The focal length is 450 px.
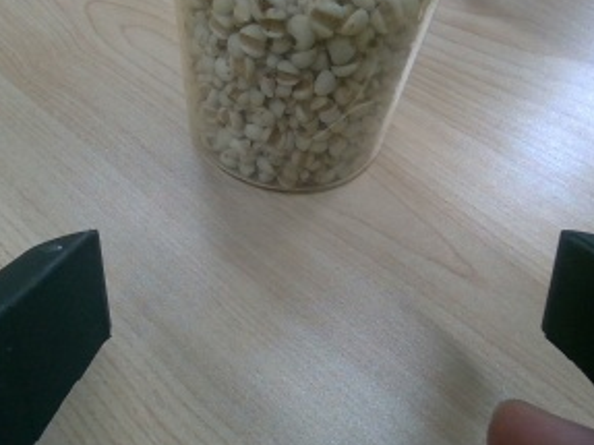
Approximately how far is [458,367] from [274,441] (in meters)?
0.053

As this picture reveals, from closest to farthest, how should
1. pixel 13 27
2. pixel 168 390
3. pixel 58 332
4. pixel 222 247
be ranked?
1. pixel 58 332
2. pixel 168 390
3. pixel 222 247
4. pixel 13 27

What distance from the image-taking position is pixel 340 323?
12.5cm

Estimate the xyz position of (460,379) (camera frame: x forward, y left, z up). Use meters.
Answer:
(0.120, -0.043, -0.042)

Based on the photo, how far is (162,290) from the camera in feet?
0.408

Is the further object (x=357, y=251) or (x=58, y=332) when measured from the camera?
(x=357, y=251)

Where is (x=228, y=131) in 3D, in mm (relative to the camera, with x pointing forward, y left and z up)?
(132, 20, 27)

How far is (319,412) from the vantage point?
0.111 metres

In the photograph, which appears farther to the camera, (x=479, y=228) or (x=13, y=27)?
(x=13, y=27)

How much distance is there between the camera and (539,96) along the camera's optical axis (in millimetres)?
187

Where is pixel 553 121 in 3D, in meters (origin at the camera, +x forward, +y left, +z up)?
(0.180, -0.102, 0.040)

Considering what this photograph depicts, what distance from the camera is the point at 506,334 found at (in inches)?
5.05

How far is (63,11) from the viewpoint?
186 millimetres

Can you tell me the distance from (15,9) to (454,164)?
0.189 m

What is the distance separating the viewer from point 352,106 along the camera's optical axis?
0.395ft

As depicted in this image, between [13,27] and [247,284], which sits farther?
[13,27]

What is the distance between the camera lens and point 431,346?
124mm

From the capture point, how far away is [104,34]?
181 mm

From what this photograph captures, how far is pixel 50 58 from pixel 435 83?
153 mm

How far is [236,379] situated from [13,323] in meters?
0.063

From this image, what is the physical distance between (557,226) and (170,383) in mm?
131

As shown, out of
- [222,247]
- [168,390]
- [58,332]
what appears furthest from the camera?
[222,247]

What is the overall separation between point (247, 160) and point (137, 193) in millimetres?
37
